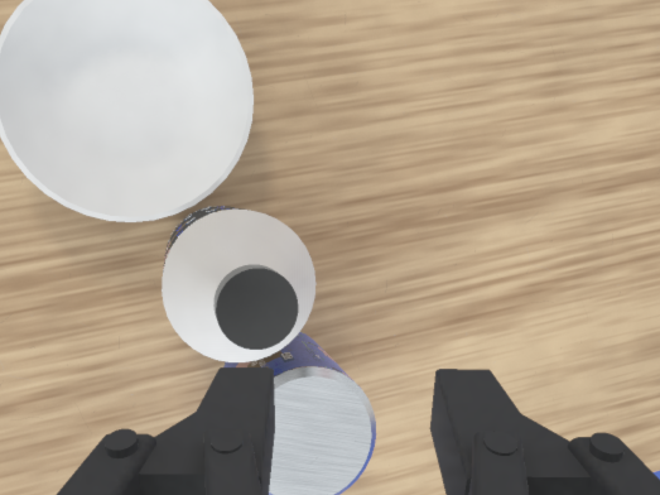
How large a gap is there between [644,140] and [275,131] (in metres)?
0.28

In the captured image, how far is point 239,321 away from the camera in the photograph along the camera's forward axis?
22.4cm

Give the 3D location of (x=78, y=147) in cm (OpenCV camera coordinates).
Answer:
(-15.2, -6.1, 37.7)

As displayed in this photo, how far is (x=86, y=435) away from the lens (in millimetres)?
397

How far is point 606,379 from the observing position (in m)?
0.49

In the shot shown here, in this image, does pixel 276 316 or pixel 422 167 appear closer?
pixel 276 316

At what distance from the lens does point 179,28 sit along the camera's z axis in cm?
37.8

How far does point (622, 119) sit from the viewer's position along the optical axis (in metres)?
0.47

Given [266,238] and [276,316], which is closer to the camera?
[276,316]

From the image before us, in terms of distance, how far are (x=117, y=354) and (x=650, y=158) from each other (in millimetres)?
410

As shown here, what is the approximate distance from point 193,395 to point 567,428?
0.932 feet

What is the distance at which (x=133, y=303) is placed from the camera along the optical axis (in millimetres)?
398

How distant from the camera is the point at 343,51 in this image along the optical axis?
0.42m

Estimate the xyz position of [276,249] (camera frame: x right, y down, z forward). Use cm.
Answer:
(-2.2, 0.1, 26.3)

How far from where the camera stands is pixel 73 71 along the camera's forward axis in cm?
37.5

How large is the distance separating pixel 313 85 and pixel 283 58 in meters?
0.03

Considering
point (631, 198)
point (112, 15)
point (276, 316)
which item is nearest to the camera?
point (276, 316)
